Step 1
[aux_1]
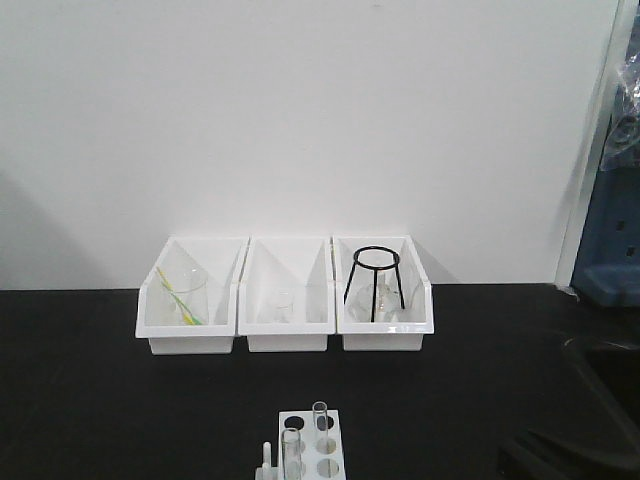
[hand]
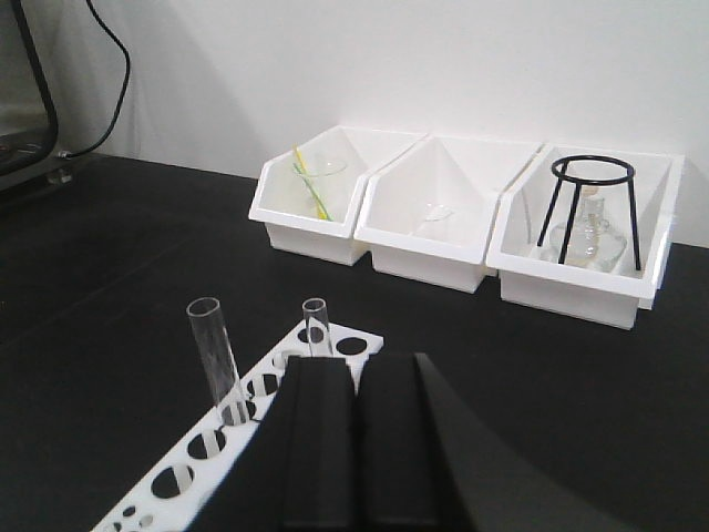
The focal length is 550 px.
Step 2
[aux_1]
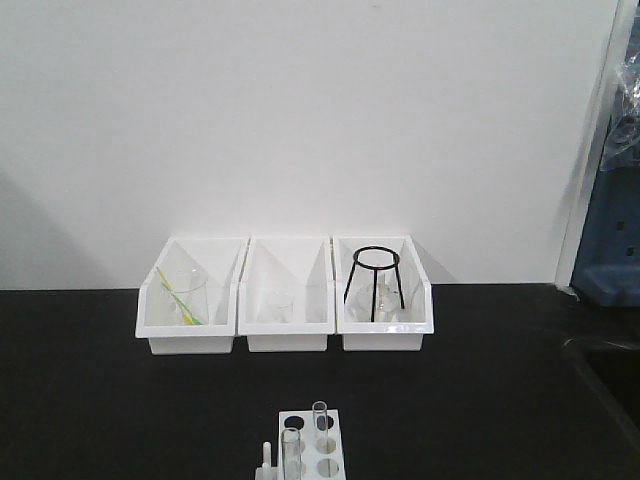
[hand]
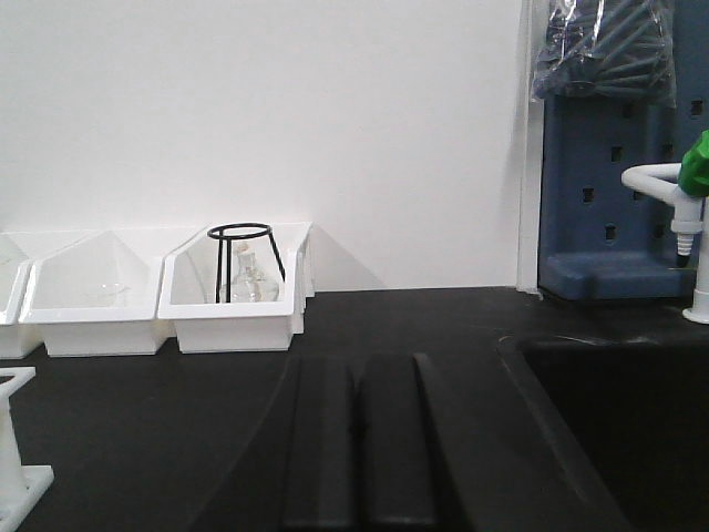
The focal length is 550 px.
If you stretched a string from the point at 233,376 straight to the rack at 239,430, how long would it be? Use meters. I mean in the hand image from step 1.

0.042

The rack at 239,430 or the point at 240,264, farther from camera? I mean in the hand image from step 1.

point at 240,264

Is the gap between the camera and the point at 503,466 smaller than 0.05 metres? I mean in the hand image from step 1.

no

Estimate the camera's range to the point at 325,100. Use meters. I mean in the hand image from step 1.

0.858

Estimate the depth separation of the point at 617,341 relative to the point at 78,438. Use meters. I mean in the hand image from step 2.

0.149

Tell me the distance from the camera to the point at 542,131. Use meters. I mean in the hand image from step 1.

0.712

